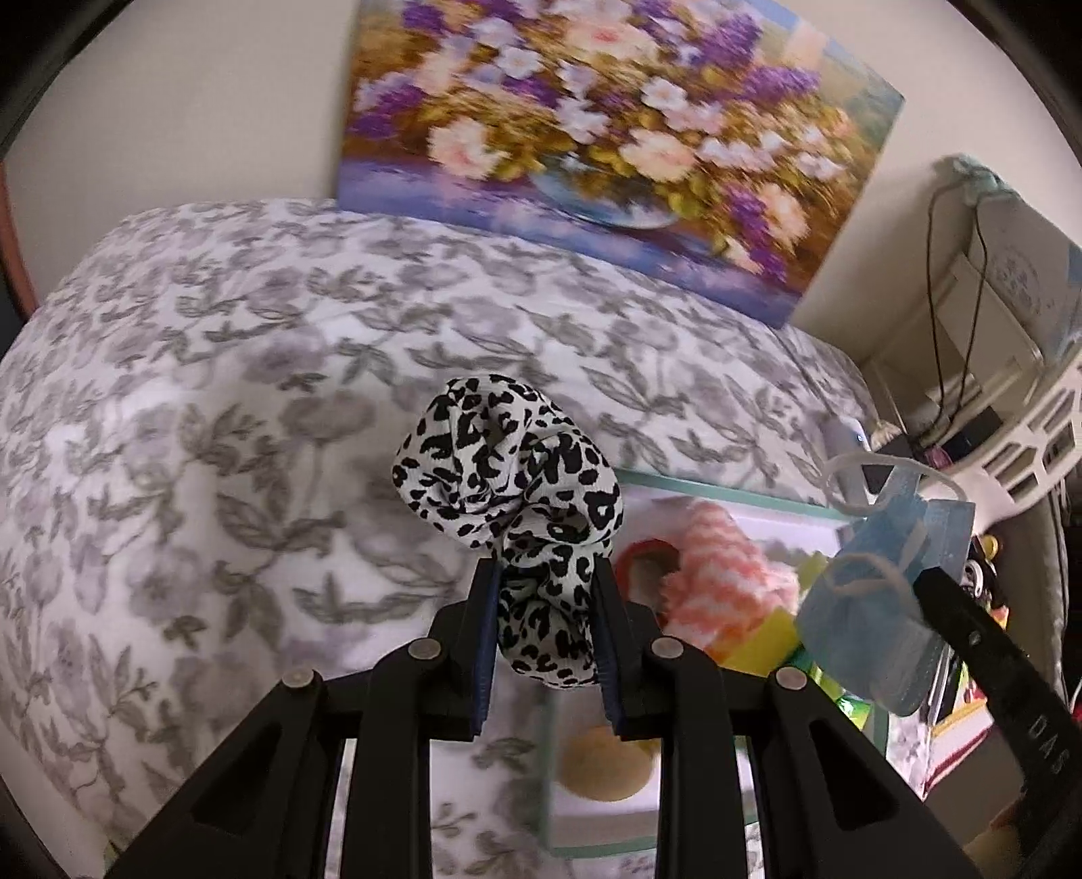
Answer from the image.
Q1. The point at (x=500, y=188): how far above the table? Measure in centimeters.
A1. 5.4 cm

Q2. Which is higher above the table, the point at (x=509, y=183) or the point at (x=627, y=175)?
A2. the point at (x=627, y=175)

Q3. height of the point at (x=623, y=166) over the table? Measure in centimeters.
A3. 11.6 cm

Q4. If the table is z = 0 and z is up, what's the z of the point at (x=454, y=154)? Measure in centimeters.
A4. 8.5 cm

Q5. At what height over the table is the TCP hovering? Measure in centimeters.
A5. 11.2 cm

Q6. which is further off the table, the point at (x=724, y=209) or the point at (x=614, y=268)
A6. the point at (x=724, y=209)

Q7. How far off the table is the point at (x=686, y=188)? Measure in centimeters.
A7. 11.9 cm

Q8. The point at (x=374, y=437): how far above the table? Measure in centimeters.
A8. 0.0 cm

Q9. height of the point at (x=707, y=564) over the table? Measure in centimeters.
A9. 5.6 cm

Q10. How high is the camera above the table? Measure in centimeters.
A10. 23.9 cm

